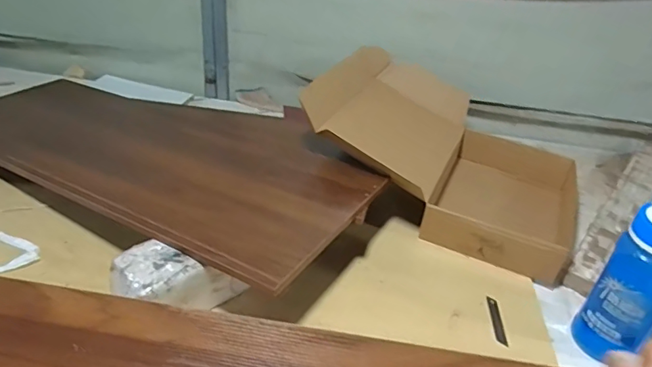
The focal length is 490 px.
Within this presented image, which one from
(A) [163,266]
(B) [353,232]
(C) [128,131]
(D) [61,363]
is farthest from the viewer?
(C) [128,131]

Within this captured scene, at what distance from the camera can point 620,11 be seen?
1.210 m

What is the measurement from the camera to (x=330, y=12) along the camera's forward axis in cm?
137.2

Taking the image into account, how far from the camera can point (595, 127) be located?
1302 millimetres

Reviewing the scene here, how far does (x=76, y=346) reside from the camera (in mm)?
389

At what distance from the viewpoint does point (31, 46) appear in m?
1.582

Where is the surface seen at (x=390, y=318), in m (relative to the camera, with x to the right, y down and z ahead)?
(0.104, 0.218, 0.797)

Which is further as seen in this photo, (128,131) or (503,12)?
(503,12)

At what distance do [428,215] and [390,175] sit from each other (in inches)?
4.19

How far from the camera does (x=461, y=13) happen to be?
1.364 metres

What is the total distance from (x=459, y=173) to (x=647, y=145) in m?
0.582

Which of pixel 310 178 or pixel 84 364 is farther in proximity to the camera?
pixel 310 178

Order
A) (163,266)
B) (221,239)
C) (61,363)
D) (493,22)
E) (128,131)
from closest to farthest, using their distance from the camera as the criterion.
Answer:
(61,363) → (163,266) → (221,239) → (128,131) → (493,22)

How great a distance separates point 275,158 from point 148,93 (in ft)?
1.958

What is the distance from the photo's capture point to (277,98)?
144.7cm

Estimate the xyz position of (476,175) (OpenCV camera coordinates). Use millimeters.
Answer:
(353, -19, 1153)

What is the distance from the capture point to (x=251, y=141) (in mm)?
1057

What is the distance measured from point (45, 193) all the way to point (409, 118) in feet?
2.553

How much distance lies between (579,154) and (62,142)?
1.261 metres

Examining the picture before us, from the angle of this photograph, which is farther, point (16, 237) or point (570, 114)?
point (570, 114)

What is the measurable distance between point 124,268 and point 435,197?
65.6cm

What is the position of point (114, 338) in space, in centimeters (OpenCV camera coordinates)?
(-17.1, 12.6, 39.8)

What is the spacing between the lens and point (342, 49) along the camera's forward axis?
1414 mm
